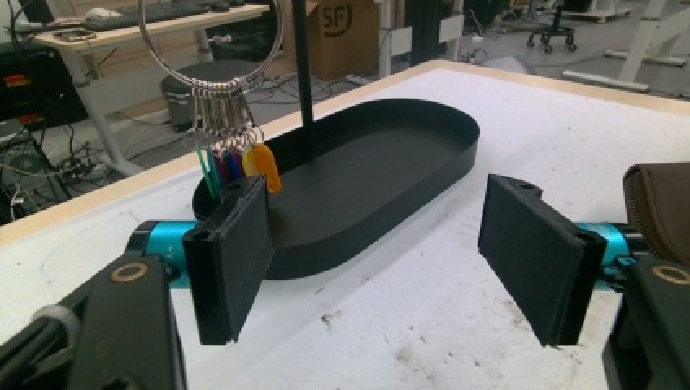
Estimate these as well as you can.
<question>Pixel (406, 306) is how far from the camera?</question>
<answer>22.1 cm or so.</answer>
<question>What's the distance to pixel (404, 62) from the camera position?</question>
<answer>Around 234.4 cm.</answer>
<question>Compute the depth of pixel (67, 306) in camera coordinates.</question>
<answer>Close to 6.5 cm.</answer>
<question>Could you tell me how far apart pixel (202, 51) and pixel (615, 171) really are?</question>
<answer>I'd say 178.9 cm.</answer>
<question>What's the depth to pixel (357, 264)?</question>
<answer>25.3 cm from the camera.</answer>
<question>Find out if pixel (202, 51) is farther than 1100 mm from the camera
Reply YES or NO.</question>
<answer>YES</answer>
